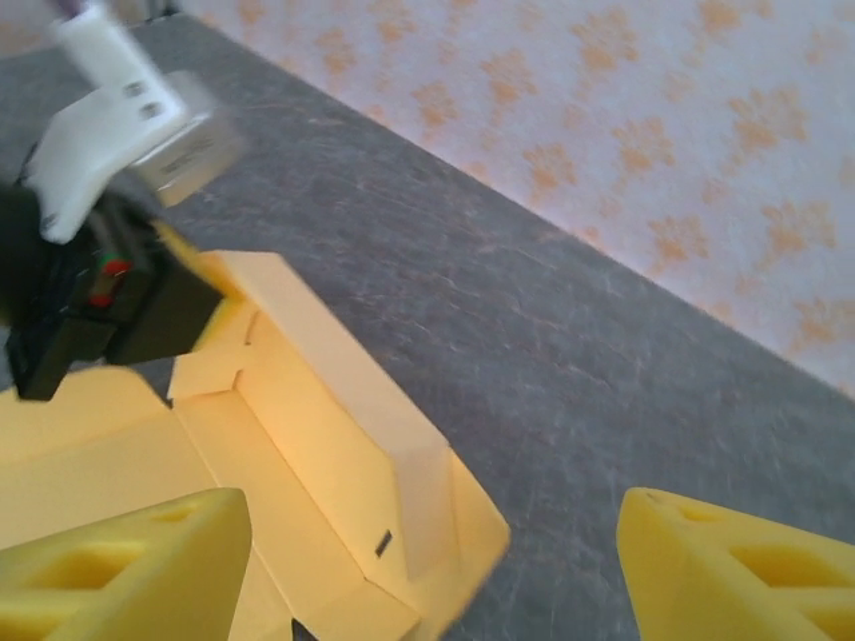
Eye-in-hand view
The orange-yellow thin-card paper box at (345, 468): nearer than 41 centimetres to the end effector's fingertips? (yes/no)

yes

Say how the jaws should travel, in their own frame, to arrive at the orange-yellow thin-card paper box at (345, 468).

left by 4.4 centimetres, then down by 11.0 centimetres, then forward by 13.3 centimetres

